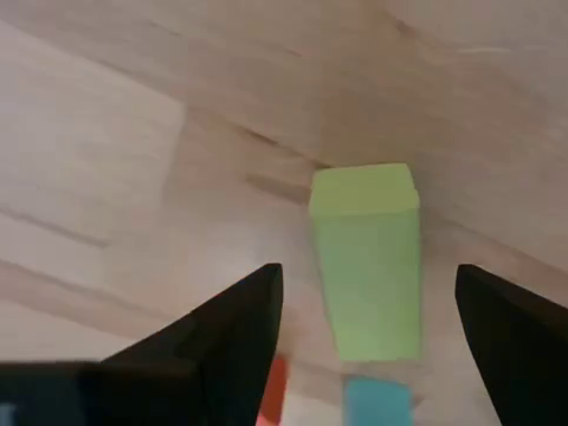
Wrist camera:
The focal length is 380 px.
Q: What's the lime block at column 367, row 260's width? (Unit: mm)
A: ~28 mm
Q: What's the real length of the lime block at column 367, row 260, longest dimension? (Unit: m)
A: ~0.07 m
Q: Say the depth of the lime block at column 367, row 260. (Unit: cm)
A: ~11 cm
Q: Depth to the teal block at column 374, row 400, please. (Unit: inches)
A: ~7 in
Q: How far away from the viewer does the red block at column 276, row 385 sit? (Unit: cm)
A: ~16 cm
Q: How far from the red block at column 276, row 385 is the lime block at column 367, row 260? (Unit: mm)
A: ~89 mm
